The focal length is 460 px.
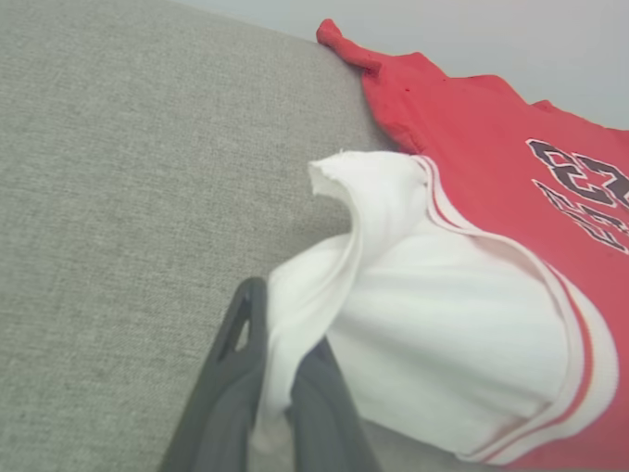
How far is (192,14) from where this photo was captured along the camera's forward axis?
347 millimetres

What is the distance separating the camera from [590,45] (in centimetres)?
57.2

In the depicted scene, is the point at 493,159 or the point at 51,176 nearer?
the point at 51,176

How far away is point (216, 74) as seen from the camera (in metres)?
0.28

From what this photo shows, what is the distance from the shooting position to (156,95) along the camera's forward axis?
24.7 centimetres

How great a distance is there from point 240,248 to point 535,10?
52.3 centimetres

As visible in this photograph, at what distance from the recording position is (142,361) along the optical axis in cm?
14.8

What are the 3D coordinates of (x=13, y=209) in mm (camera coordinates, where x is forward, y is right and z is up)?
(170, -119, 11)

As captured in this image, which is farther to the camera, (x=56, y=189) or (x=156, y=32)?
(x=156, y=32)

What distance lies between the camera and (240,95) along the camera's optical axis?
0.905 feet

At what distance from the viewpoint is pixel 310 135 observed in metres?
0.27

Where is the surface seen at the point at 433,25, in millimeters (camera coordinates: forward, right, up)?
(548, 137, 247)

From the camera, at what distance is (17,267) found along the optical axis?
155 mm

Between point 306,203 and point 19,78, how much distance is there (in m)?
0.16

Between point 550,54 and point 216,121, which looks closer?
point 216,121

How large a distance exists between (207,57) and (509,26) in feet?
1.35

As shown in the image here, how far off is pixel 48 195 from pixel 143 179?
39 millimetres

